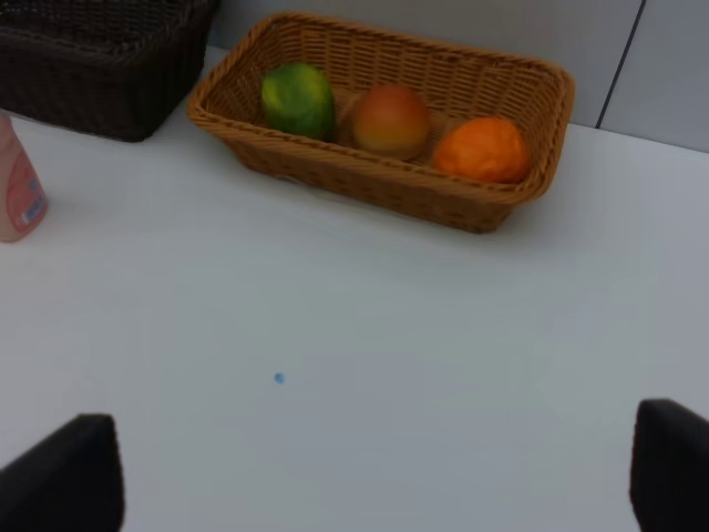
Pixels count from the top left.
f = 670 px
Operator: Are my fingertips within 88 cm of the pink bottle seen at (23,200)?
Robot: Yes
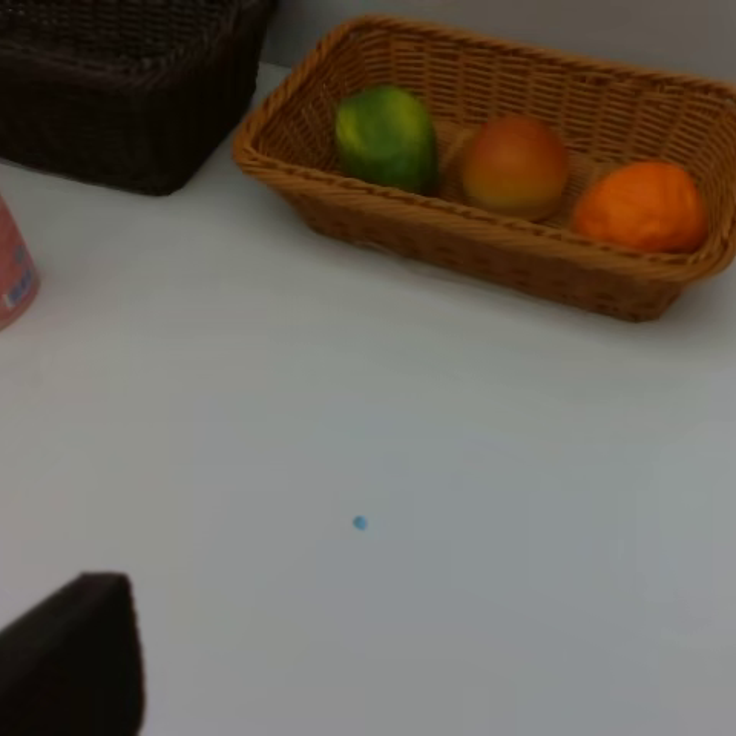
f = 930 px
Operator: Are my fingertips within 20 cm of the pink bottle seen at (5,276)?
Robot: No
